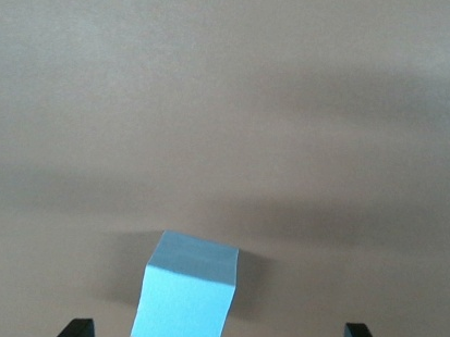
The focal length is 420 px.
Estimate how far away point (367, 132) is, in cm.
30.5
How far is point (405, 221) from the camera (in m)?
0.322
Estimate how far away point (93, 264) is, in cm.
33.5
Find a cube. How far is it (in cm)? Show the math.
Pixel: (183, 294)
Edge pixels: (141, 284), (231, 306)
Size in the image = √((231 - 141)² + (306 - 284)²) = 93 px
Real size ≈ 6.0 cm
Distance = focal length · real size / size in the image = 420 · 6.0 / 93 = 27.1 cm
